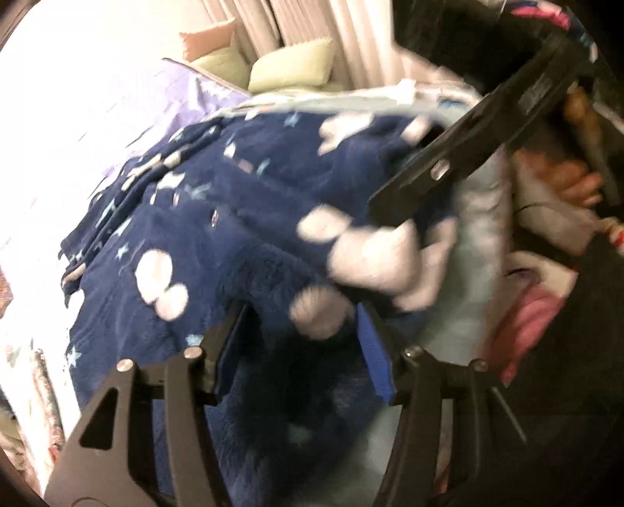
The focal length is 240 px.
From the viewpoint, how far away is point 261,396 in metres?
0.090

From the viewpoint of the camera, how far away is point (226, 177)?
215 millimetres

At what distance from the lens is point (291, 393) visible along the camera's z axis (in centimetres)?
9.5

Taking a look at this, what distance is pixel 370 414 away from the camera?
0.090 m

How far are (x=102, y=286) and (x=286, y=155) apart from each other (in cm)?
22.3

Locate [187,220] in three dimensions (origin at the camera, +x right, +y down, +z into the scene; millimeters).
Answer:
(-94, -21, 179)

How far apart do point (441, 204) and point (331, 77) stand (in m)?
1.173

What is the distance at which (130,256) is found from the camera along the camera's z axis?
0.604 feet

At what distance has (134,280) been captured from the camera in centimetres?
15.7

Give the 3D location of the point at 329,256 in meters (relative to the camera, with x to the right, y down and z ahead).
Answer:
(0.013, 0.005, 0.119)

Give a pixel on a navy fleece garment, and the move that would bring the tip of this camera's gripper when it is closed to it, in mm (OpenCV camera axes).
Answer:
(203,250), offset (-66, -32, 21)

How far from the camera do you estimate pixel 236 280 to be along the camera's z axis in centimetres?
11.0

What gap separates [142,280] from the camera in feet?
0.507

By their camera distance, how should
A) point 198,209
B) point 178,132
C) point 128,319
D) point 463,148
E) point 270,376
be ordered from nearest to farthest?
point 463,148
point 270,376
point 128,319
point 198,209
point 178,132

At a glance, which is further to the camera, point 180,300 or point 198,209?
point 198,209

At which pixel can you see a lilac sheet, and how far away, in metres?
[164,101], 0.872 metres

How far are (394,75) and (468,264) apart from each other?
1.267 m

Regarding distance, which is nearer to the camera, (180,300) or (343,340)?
(343,340)

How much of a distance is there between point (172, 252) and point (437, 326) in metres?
0.185
